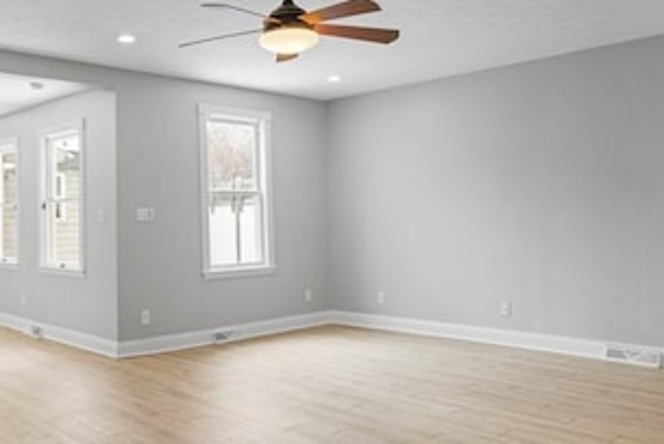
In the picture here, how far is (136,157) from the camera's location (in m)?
5.89

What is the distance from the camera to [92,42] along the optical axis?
15.9ft

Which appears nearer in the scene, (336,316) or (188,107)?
(188,107)

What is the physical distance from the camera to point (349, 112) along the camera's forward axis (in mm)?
7633

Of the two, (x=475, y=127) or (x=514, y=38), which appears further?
(x=475, y=127)

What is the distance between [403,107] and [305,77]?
1.31 metres

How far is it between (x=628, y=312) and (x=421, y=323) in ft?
6.67

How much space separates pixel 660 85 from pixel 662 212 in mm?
1064

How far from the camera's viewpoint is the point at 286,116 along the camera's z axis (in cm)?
737

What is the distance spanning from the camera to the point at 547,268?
6.23m

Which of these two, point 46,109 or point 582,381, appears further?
point 46,109

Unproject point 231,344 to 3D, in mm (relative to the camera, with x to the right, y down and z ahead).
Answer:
(-1074, 1282, 6386)

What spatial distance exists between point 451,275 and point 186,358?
2.94m

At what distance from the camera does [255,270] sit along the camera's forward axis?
694 centimetres

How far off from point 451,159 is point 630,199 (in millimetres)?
1722

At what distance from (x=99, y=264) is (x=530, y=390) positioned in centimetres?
401

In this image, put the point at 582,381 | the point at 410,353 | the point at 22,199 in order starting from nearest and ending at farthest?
the point at 582,381 < the point at 410,353 < the point at 22,199

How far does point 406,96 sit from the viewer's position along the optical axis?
7144 millimetres

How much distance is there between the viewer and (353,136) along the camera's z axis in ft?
24.9

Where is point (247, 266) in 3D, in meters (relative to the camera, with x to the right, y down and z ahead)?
(-0.99, 0.50, 6.95)

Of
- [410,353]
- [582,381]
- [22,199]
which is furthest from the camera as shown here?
[22,199]

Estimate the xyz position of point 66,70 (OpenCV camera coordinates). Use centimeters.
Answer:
(-245, -139, 538)

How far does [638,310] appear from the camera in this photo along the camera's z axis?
5758 millimetres
